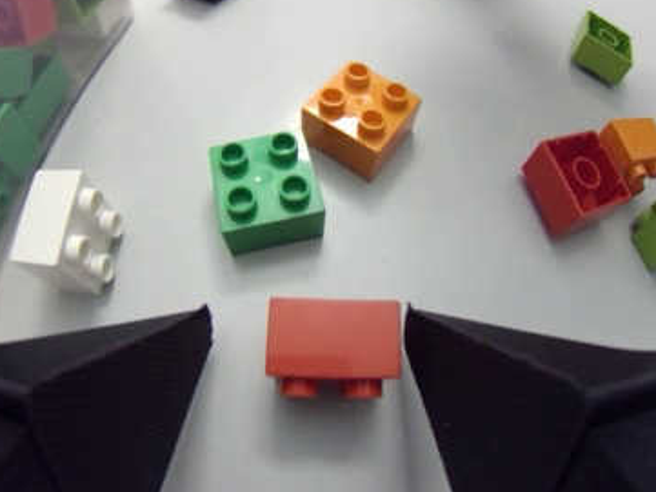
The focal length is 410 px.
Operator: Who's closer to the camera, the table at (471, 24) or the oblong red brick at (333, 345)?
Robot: The oblong red brick
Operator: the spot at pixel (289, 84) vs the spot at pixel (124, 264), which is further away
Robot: The spot at pixel (289, 84)
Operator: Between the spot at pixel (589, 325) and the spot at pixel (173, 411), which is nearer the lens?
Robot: The spot at pixel (173, 411)
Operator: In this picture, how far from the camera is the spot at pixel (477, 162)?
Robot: 152 millimeters
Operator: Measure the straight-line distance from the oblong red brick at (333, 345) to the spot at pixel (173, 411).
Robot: 40 millimeters
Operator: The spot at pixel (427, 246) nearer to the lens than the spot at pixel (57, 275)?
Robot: No
